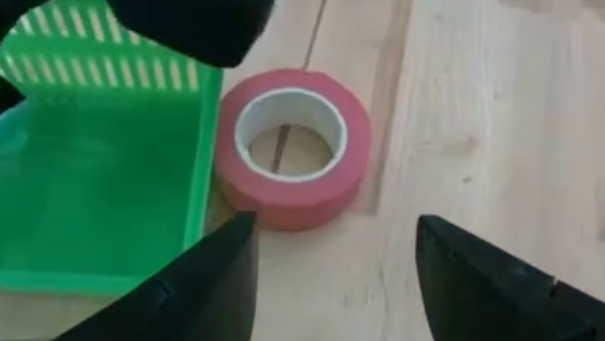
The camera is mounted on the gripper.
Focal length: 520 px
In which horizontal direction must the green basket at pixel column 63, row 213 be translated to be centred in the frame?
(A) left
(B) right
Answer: (B)
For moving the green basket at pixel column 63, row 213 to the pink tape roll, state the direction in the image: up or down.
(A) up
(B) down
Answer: (A)
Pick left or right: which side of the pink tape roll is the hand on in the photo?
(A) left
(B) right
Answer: (B)
